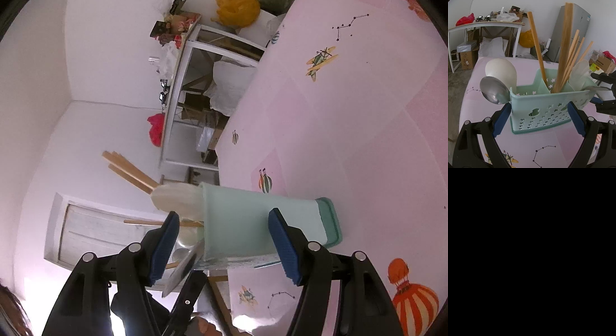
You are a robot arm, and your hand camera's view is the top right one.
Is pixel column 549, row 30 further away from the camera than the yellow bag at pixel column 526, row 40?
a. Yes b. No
a. Yes
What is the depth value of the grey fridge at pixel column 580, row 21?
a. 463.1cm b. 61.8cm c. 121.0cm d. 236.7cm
c. 121.0cm
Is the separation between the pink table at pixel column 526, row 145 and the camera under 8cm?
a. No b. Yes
a. No
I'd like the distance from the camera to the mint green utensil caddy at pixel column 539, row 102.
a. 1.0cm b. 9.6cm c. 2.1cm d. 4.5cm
b. 9.6cm
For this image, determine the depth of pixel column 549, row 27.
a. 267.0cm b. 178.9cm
b. 178.9cm
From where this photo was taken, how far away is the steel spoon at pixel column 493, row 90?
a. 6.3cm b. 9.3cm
b. 9.3cm
